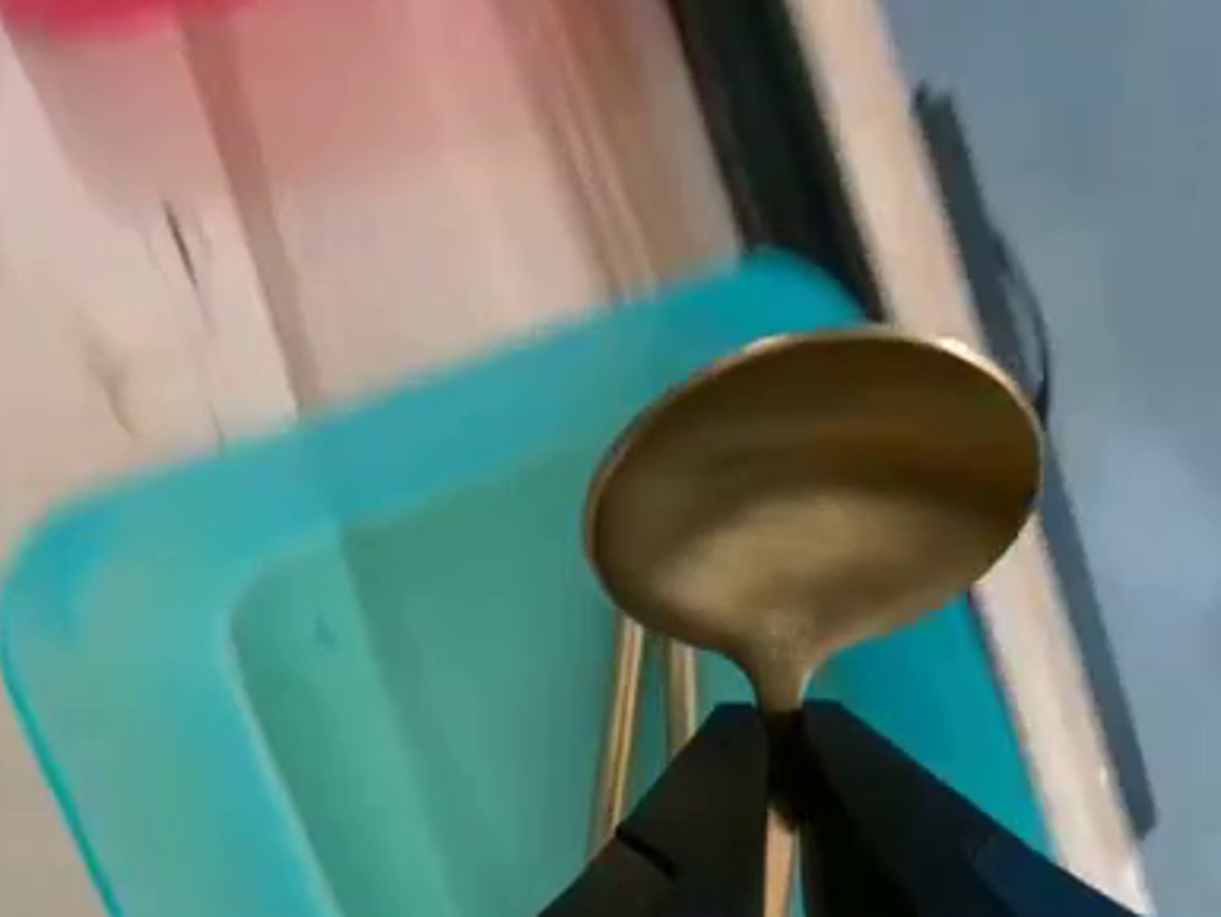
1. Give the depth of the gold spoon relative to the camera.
104mm
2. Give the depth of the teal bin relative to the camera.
200mm
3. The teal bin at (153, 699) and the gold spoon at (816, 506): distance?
154mm
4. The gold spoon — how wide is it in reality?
40mm
